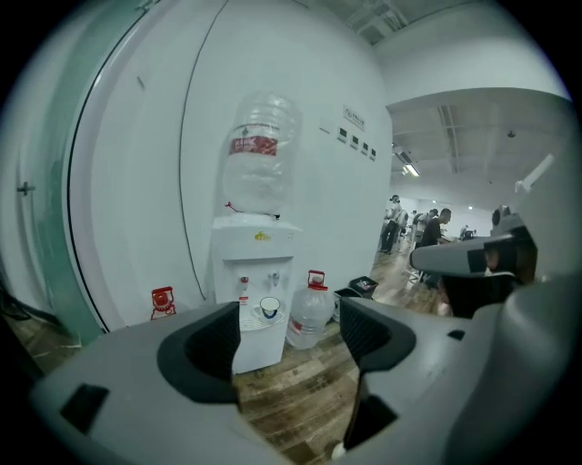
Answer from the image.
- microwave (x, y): No microwave visible
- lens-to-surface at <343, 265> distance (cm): 109
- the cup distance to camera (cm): 48
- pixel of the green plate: No green plate in this image
